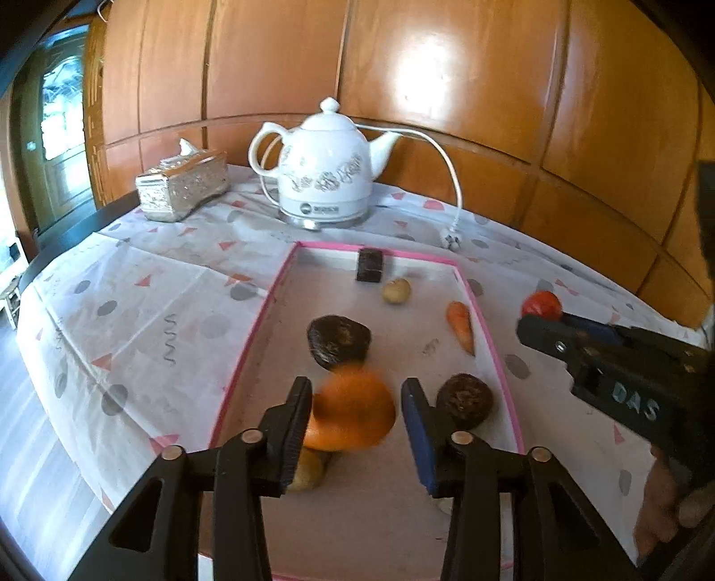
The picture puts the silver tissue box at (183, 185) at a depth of 37.0 centimetres.
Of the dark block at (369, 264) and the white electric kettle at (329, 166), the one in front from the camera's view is the dark block.
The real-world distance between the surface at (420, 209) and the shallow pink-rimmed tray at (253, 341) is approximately 37.6 centimetres.
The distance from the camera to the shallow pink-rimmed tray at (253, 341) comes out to 18.6 centimetres.
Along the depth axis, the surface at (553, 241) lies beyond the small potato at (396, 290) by 16.4 centimetres.
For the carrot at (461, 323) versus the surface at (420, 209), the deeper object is the surface at (420, 209).
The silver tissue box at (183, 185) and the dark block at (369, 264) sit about 36.9 centimetres from each other.
